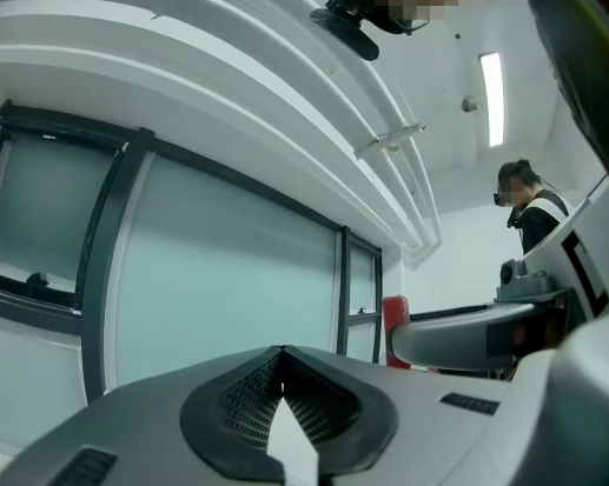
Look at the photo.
Camera-to-point at (283, 318) range?
about 1.069 m
Is the point at (346, 325) farther from the camera than the point at (371, 260), or is it the other way around?
the point at (371, 260)
Need depth of the point at (171, 238) from the camera.
about 0.695 m
Give me the range from the camera to the point at (216, 107).
about 0.613 m
how far is it the point at (216, 107) to the point at (371, 260)
about 2.089 m
